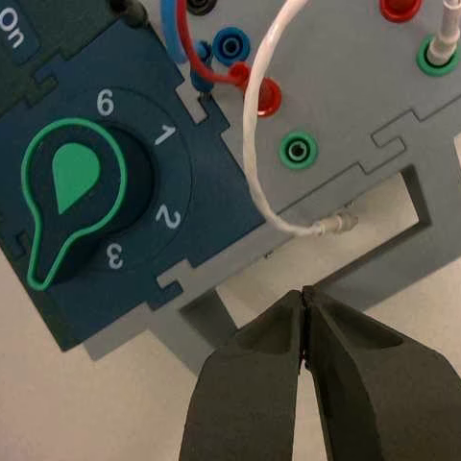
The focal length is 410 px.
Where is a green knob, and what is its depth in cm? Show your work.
Pixel: (70, 206)
Opposite edges: (28, 206), (148, 198)
Size in the image = sqrt((148 - 28)^2 + (206 - 198)^2) = 120 px
True size ≈ 4.2 cm
Distance = focal length * true size / size in the image = 410 * 4.2 / 120 = 14.3 cm
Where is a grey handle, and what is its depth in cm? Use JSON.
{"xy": [442, 231], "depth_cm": 14.4}
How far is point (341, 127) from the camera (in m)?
0.148
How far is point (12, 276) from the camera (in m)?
0.279
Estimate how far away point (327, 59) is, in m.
0.147
